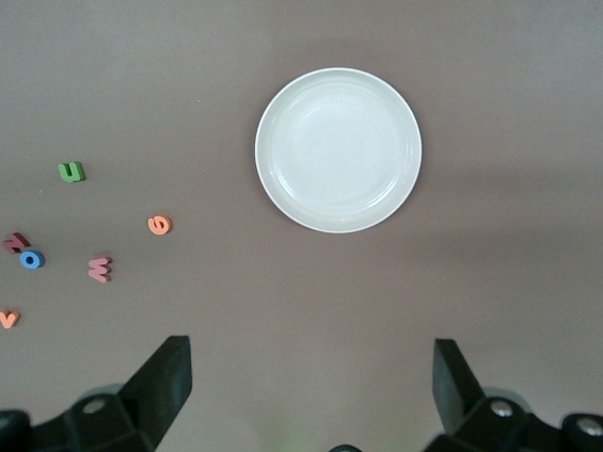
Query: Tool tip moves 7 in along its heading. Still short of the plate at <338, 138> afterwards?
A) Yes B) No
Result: A
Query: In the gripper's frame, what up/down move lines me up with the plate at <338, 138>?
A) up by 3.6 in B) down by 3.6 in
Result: A
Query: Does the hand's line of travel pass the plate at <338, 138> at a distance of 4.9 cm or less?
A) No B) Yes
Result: A
